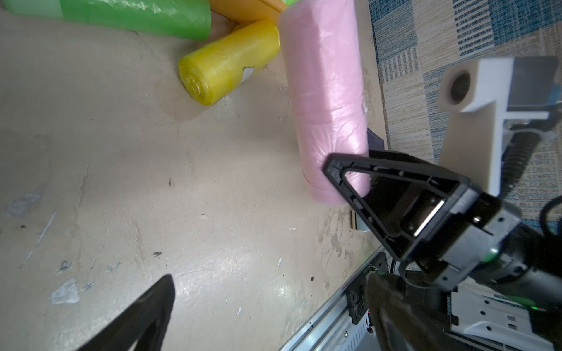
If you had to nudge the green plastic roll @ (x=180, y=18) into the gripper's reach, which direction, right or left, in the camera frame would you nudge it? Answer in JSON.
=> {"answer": "right"}
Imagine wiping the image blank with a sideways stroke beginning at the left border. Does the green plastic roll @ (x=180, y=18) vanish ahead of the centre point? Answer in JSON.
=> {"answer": "yes"}
